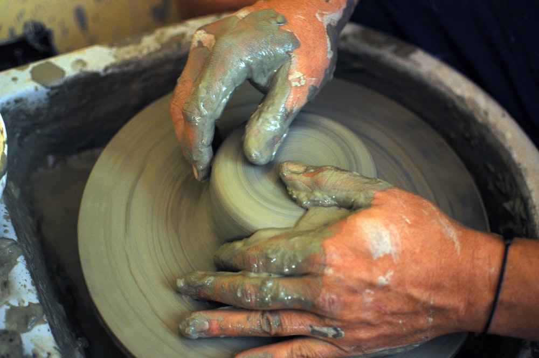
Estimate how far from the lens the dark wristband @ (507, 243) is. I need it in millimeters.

I'd estimate 451 mm.

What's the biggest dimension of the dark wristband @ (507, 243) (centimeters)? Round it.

About 6 cm.

